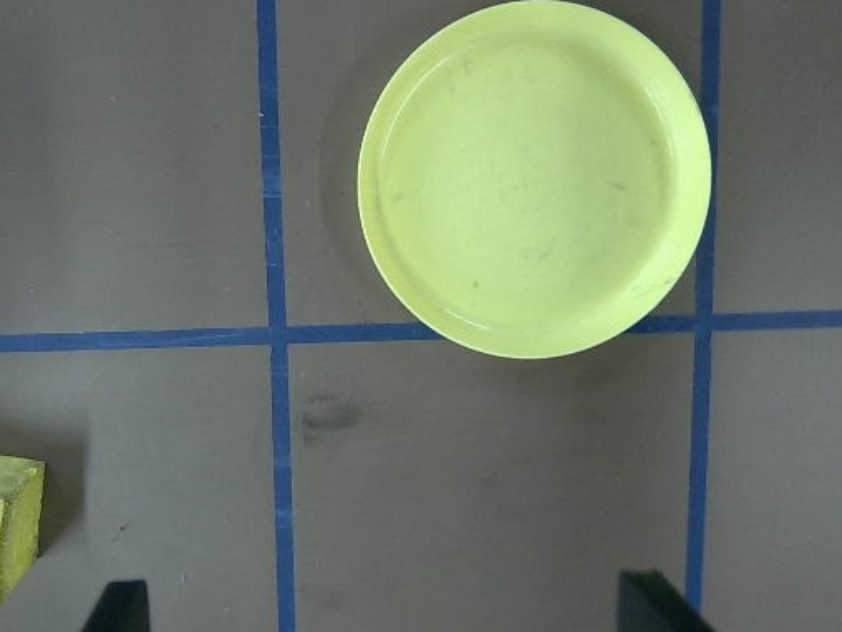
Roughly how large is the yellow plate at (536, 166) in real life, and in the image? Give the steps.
True span ≈ 18.5 cm
Edge pixels: (534, 0), (534, 357)
Span in pixels = 357 − 0 = 357 px
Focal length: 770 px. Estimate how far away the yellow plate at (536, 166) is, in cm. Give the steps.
Depth = focal length × true span / span in pixels = 770 × 18.5 / 357 = 39.9 cm
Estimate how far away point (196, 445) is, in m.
0.433
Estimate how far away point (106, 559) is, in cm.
44.1
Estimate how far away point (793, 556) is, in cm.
44.5
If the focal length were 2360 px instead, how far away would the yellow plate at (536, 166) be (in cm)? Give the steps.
Depth = focal length × true span / span in pixels = 2360 × 18.5 / 357 = 122.3 cm
